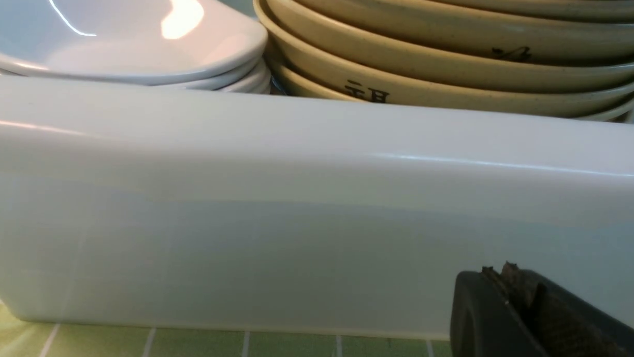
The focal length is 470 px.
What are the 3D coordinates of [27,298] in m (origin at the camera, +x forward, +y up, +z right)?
(0.214, -0.055, -0.132)

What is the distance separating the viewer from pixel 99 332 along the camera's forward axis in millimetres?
231

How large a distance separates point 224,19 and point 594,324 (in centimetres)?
24.1

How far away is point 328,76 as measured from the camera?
0.238m

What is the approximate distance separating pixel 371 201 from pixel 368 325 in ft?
0.323

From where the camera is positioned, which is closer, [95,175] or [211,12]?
[95,175]

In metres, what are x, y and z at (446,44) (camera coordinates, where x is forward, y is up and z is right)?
(0.210, 0.060, 0.058)

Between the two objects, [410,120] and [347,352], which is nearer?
[410,120]

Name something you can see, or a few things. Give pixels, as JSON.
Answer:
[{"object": "white box", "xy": [298, 228]}]

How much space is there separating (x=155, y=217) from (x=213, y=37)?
0.137 metres

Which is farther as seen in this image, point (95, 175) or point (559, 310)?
point (95, 175)

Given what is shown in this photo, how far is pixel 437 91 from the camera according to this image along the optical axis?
0.720ft

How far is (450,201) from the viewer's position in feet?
0.517

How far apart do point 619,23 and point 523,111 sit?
56mm

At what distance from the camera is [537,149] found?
15.8 cm

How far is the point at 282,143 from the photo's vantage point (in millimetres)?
149

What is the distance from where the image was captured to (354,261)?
18.7 cm

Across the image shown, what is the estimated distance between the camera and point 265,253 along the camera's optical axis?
183 millimetres
